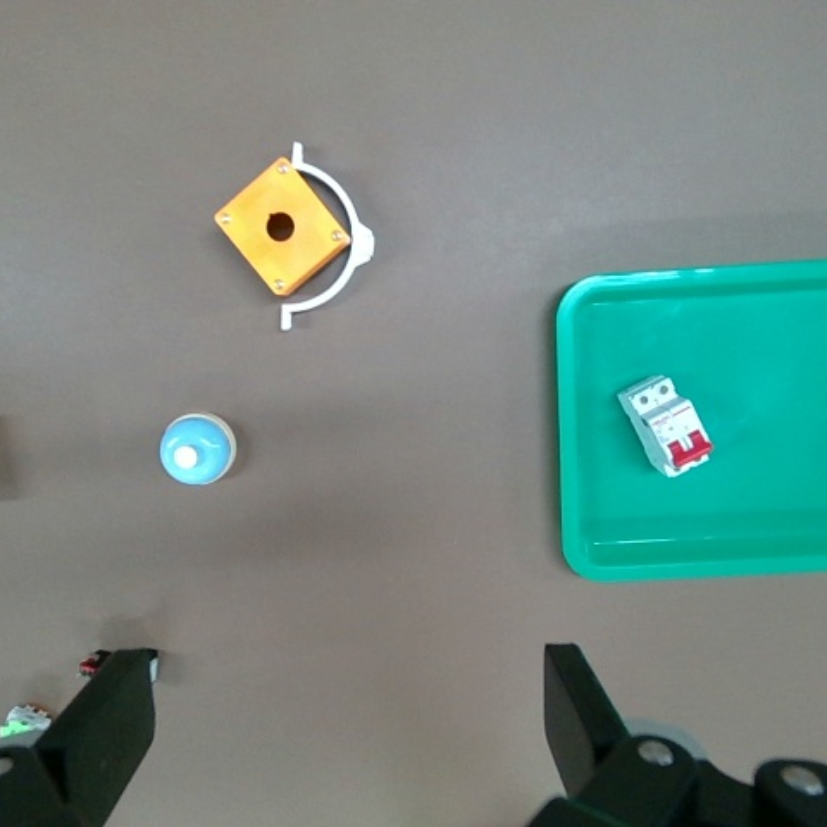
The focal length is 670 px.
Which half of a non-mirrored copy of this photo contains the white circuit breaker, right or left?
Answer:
right
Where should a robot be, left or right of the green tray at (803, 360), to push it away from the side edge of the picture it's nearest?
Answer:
right
